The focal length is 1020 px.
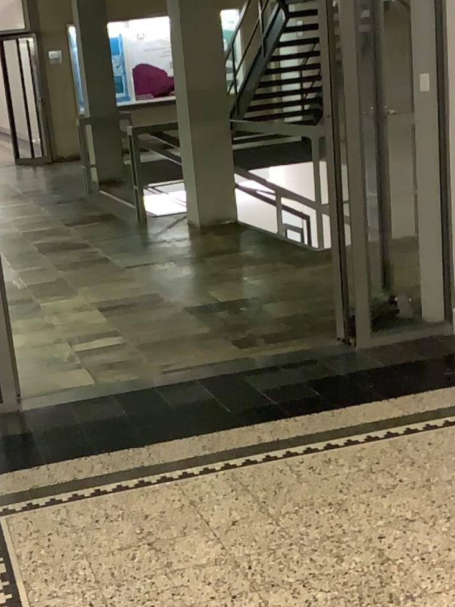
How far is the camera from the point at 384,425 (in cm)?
391

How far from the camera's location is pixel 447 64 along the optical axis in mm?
4667

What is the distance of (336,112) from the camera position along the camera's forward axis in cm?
480

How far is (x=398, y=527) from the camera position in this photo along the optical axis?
310cm

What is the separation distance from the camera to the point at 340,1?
468 centimetres

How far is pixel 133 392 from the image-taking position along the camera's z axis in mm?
4496

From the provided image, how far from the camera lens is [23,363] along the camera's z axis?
16.2 feet

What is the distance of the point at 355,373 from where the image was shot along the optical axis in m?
4.52

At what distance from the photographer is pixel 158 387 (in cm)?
453

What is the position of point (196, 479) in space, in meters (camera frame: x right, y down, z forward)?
(-0.11, 0.62, 3.61)
